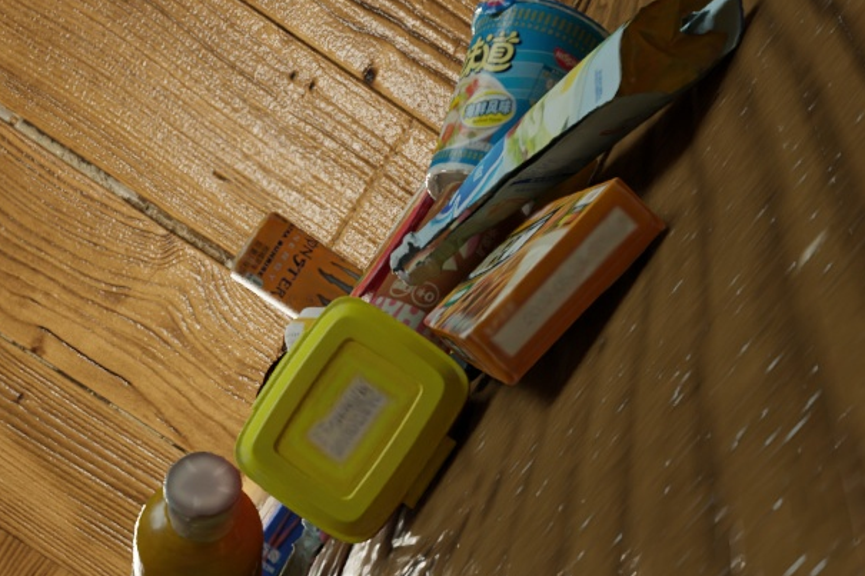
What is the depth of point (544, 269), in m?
0.492
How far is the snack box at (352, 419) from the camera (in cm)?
57.8
